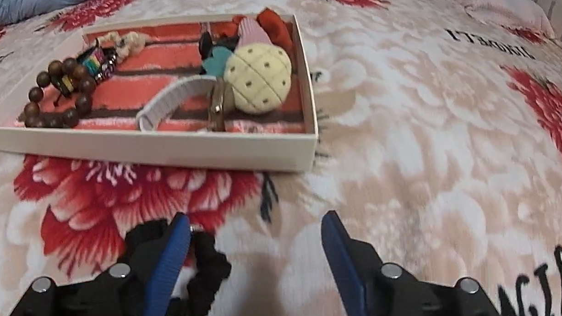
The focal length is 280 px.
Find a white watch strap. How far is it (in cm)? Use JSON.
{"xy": [173, 96], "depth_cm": 22.3}
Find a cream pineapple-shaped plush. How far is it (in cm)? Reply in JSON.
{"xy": [259, 69], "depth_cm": 22.1}
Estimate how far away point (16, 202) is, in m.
0.18
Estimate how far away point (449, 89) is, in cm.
26.5
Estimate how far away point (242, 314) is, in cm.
13.0
